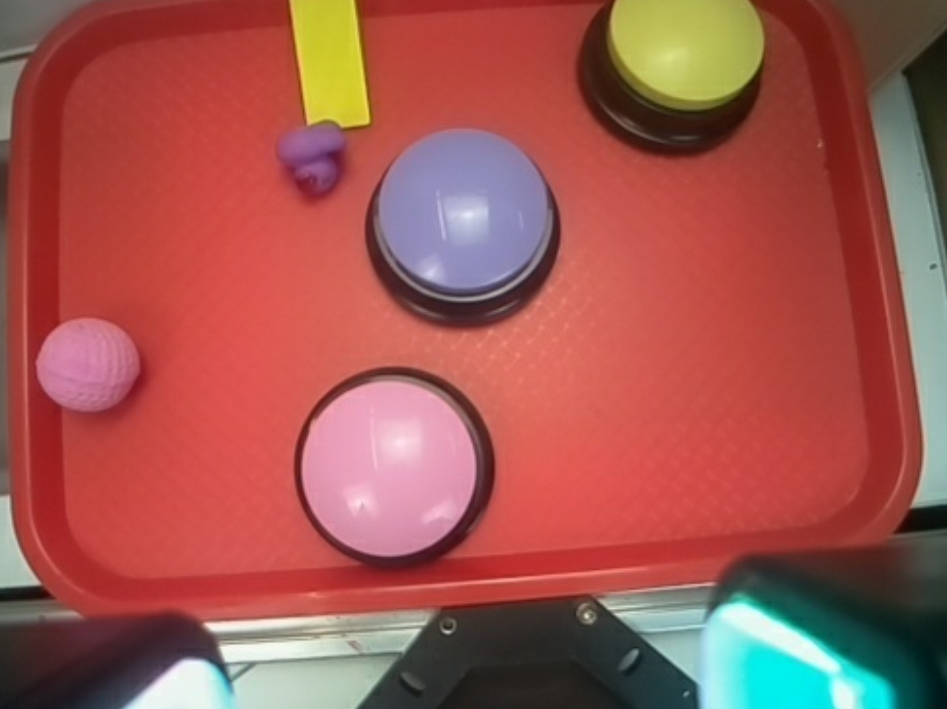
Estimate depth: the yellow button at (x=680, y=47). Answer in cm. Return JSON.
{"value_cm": 27.9}

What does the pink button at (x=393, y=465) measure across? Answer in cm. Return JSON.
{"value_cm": 8.1}

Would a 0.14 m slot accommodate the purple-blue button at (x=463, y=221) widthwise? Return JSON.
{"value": true}

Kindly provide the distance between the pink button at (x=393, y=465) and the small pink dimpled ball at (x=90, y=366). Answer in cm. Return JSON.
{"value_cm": 13.6}

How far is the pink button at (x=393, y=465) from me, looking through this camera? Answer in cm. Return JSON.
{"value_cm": 25.9}

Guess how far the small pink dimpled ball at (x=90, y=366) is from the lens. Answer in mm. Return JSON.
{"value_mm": 266}

